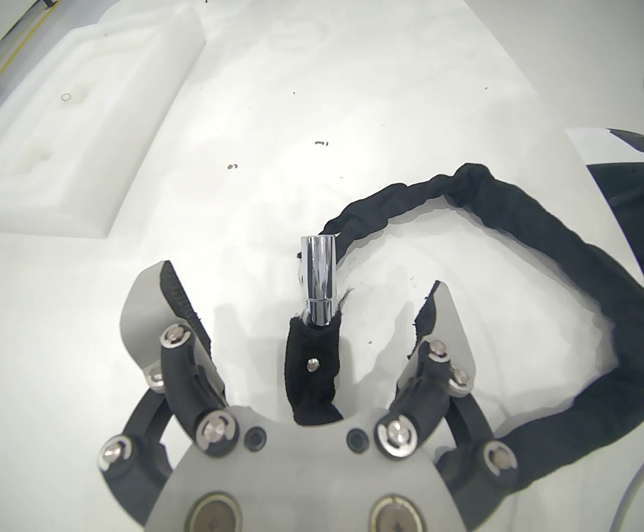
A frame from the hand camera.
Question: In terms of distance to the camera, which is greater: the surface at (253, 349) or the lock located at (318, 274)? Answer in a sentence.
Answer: For the surface at (253, 349) versus the lock located at (318, 274), the deeper object is the surface at (253, 349).

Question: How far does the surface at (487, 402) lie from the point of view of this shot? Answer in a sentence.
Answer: The surface at (487, 402) sits 12.6 centimetres from the camera.

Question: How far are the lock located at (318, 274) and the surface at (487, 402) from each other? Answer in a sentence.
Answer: The distance from the lock located at (318, 274) to the surface at (487, 402) is 11.8 centimetres.

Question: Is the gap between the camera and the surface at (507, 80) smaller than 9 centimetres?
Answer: No.

